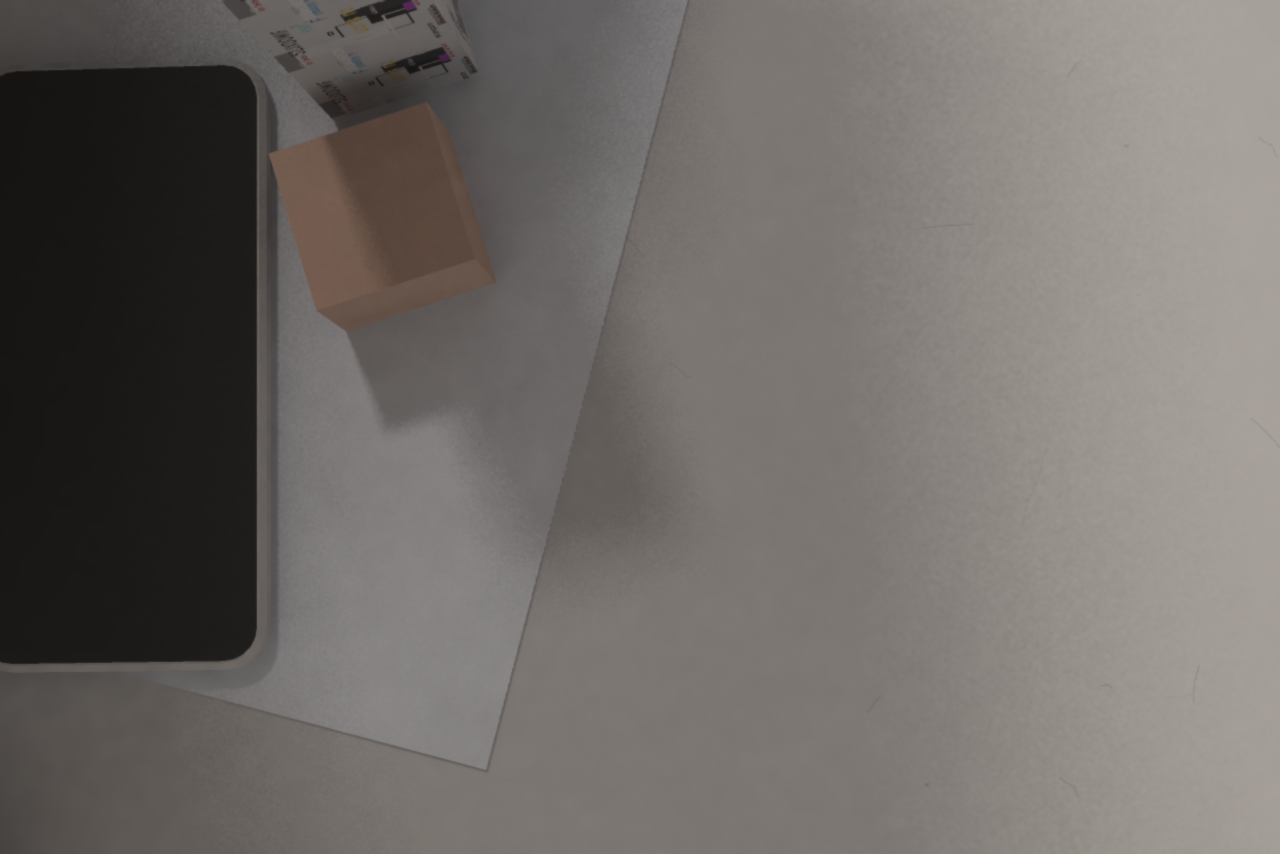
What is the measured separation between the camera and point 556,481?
2.373 feet

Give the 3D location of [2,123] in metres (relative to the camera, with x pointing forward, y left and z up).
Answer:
(0.734, 0.154, 0.073)

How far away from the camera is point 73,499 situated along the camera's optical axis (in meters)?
0.724

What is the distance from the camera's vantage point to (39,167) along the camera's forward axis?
28.83 inches

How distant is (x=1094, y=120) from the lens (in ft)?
2.369

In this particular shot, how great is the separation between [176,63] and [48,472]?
4.06 inches

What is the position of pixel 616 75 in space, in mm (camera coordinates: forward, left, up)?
(731, 6, 85)

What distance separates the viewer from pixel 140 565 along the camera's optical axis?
721 mm

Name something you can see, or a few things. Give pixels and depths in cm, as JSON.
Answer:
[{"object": "block", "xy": [382, 217], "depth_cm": 69.4}]

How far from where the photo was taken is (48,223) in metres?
0.731

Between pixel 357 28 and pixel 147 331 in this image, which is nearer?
pixel 357 28

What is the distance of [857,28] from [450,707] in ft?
0.621

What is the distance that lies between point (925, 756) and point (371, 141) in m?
0.193

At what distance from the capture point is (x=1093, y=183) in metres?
0.721

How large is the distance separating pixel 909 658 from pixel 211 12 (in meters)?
0.231

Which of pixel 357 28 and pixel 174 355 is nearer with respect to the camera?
pixel 357 28

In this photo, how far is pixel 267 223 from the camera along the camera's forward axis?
2.393 feet
